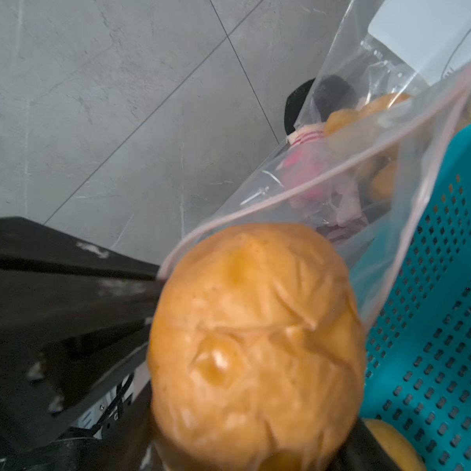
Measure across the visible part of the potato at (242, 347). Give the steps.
True size ≈ 5.4 cm
Edge pixels: (149, 347), (364, 347)
Size in the image = 364 - 149 = 215 px
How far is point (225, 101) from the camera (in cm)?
47.5
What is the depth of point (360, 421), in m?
0.070
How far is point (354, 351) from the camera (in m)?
0.063
